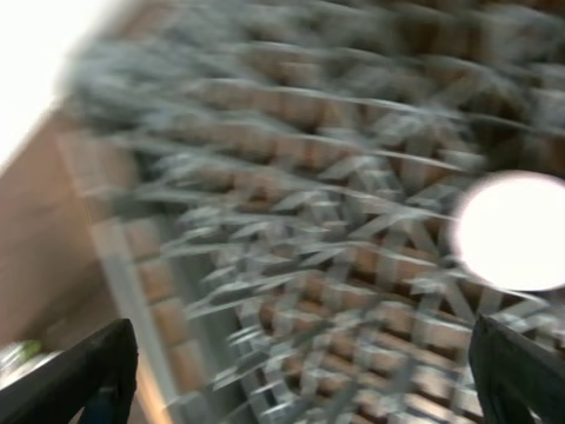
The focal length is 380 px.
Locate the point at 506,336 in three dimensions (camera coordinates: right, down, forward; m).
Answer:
(0.050, 0.028, 0.082)

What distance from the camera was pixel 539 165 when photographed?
251 mm

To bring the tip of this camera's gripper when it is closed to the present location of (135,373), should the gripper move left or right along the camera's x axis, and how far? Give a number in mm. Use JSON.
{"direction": "left", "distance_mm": 40}

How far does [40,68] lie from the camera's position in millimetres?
497

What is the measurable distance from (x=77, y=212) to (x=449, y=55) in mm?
477

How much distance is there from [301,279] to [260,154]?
123 millimetres

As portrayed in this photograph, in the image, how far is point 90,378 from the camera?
0.072m

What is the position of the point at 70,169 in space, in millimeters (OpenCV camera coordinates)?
(-283, -58, 528)

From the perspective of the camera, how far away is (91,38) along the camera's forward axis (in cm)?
35.4

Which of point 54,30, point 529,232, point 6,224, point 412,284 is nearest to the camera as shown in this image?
point 529,232

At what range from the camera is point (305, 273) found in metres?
0.336

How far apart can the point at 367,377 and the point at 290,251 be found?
124 mm

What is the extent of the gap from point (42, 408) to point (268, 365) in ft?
1.034

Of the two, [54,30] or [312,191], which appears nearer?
[312,191]

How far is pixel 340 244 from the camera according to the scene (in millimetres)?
318

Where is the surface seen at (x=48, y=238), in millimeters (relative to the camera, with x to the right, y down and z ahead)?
(-322, 37, 547)

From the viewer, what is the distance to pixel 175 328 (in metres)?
0.329

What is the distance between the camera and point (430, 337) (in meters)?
0.290

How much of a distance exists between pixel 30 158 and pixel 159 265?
36.3 cm

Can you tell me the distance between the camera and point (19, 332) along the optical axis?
575 millimetres

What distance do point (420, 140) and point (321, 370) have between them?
21.2 centimetres

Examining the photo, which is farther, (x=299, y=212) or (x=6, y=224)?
(x=6, y=224)

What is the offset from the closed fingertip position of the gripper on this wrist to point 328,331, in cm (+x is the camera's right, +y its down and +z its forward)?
(3.5, 6.9, 23.5)

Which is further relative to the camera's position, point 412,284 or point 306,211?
point 306,211

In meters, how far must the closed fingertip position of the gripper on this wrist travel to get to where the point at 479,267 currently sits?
0.135

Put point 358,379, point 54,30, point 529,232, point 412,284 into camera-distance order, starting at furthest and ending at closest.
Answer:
point 54,30 > point 358,379 > point 412,284 > point 529,232

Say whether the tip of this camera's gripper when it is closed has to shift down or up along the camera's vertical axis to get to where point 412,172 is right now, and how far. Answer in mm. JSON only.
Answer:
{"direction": "up", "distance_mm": 65}
